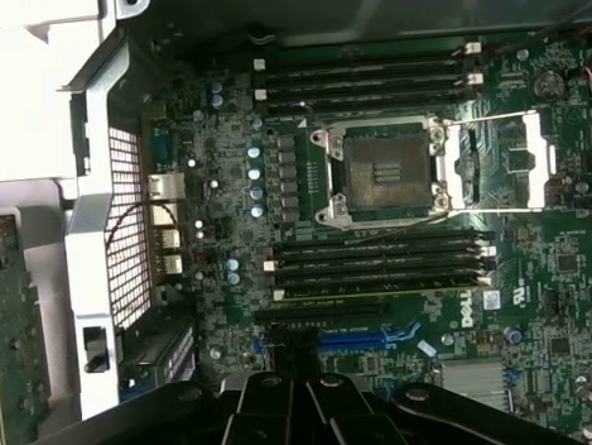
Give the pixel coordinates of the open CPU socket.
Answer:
[385, 170]

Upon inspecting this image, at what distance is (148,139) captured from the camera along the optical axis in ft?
1.08

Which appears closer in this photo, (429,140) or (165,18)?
(165,18)

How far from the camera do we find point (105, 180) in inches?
8.45

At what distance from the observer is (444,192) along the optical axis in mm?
349

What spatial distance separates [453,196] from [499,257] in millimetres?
57

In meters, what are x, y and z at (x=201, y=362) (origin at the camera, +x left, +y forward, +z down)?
(0.069, 0.360, 0.101)

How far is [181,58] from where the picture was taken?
13.34 inches

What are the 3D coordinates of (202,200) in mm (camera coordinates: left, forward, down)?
(66, 349, -16)

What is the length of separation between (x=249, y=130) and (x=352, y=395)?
0.26 metres

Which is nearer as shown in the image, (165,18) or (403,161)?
(165,18)

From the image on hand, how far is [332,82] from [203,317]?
19.0 centimetres

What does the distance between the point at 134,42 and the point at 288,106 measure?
141mm

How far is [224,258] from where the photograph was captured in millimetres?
353

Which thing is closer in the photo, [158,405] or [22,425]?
[158,405]

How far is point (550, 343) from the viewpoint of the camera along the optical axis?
1.196 feet

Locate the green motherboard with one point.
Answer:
[227,267]

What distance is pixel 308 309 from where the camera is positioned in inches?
14.03

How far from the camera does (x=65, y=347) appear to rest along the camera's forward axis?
1.224 ft
